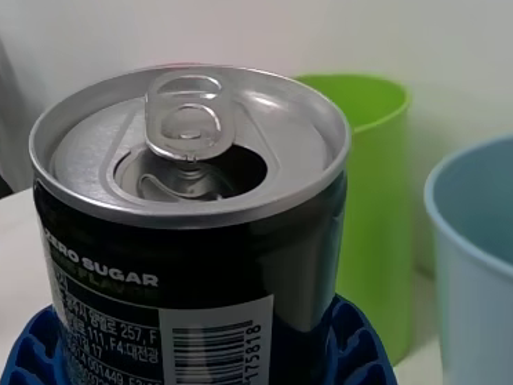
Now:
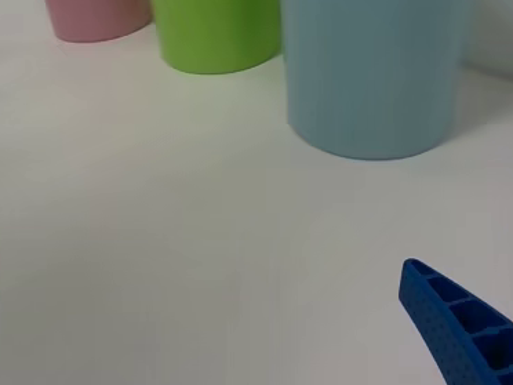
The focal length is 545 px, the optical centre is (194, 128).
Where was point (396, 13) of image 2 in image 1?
out of view
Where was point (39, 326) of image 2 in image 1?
out of view
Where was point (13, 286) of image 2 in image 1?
out of view
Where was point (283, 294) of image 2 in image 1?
out of view
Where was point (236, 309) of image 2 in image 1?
out of view
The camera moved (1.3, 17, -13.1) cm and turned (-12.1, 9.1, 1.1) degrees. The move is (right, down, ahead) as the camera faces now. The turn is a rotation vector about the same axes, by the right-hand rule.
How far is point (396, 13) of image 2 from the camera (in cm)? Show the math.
In image 1: out of view, so can't triangulate
Depth ≈ 38.0 cm
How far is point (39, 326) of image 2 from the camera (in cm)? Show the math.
In image 1: out of view, so can't triangulate
Depth ≈ 35.0 cm
